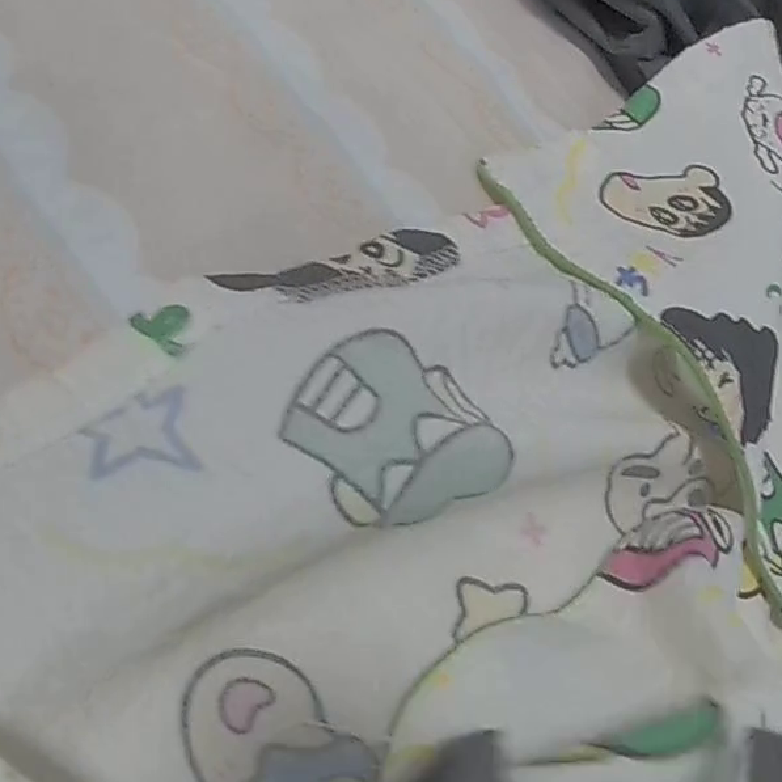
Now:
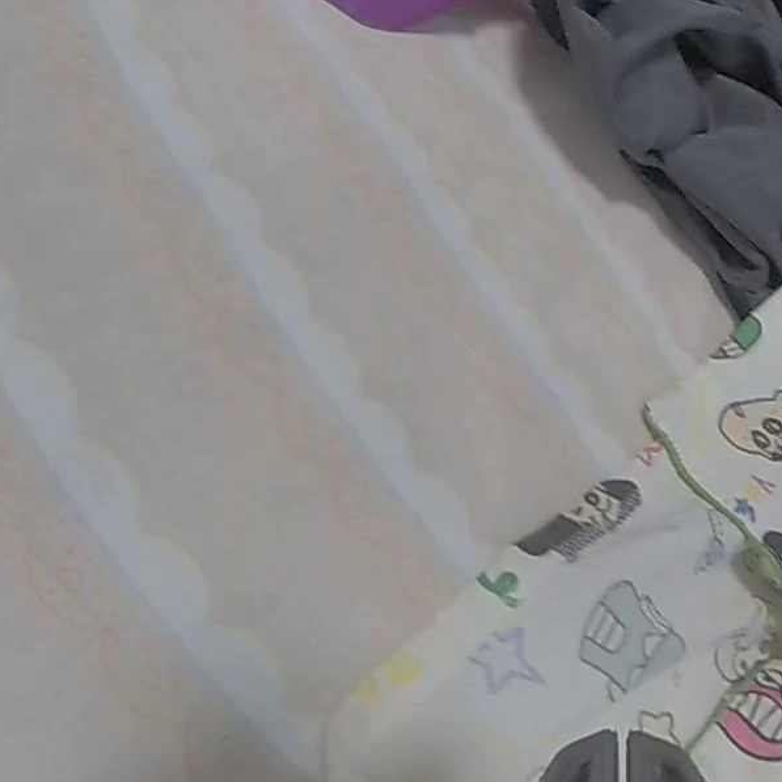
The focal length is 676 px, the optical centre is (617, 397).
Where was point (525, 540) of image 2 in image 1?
[232, 277]
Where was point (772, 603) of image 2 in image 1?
[697, 429]
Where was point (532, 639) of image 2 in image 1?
[197, 405]
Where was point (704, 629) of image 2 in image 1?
[562, 439]
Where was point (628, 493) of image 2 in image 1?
[437, 248]
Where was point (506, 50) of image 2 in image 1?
out of view
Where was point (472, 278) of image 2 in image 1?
out of view
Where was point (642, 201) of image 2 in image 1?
out of view
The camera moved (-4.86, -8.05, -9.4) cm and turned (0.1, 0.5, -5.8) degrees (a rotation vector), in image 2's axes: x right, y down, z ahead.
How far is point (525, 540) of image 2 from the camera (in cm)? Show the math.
Same point in image 1: (232, 277)
Lens distortion: too large to triangulate
Depth by eye: about 22.5 cm
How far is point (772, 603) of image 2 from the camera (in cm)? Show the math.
Same point in image 1: (697, 429)
Lens distortion: too large to triangulate
Depth by eye: about 28.4 cm
